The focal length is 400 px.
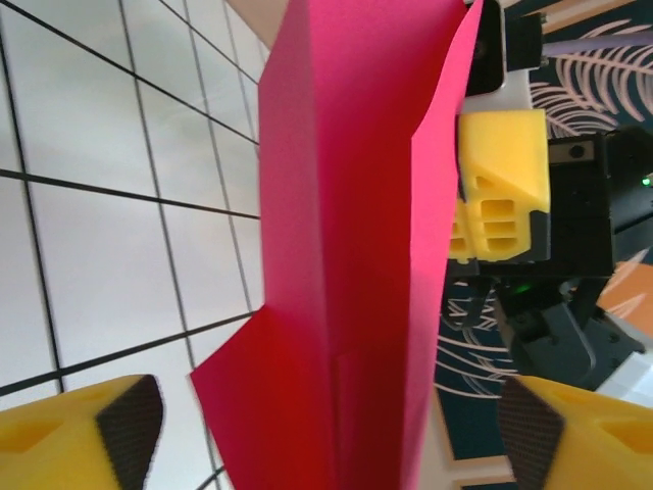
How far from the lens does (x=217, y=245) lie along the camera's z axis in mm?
360

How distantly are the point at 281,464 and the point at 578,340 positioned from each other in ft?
0.710

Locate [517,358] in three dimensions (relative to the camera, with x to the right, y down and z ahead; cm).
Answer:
(12.4, 7.1, 25.7)

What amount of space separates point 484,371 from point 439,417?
0.364 ft

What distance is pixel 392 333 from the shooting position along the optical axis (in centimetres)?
8.4

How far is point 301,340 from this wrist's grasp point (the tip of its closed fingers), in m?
0.014

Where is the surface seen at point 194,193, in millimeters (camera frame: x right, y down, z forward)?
(-111, -46, 345)

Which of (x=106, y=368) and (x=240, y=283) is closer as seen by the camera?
(x=106, y=368)

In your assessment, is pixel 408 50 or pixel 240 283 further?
pixel 240 283

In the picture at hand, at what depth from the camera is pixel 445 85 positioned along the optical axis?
9.9 centimetres

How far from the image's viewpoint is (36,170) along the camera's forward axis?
8.24 inches

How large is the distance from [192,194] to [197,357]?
0.446 ft

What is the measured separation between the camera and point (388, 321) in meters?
0.084

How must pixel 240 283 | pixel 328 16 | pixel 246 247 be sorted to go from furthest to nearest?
pixel 246 247 > pixel 240 283 > pixel 328 16

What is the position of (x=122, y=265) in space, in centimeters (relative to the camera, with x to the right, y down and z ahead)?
(-12.5, 1.2, 25.0)

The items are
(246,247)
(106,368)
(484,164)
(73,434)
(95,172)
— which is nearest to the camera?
(73,434)

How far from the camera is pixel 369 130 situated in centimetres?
8.5

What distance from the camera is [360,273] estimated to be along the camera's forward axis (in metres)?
0.084

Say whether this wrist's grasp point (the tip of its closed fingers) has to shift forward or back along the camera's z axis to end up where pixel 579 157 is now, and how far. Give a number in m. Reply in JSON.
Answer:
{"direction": "forward", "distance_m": 0.085}

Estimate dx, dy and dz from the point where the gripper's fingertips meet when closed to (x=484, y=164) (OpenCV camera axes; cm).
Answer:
(4.7, -5.9, 2.7)

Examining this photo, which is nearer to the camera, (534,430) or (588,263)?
(534,430)

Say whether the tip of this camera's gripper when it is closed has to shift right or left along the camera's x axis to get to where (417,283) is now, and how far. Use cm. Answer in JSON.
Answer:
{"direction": "right", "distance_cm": 1.8}

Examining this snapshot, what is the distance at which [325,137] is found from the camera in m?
0.085

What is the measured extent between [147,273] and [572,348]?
0.893ft

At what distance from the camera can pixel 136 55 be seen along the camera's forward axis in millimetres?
315

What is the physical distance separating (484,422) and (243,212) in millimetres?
539

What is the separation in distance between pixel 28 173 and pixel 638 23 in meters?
0.822
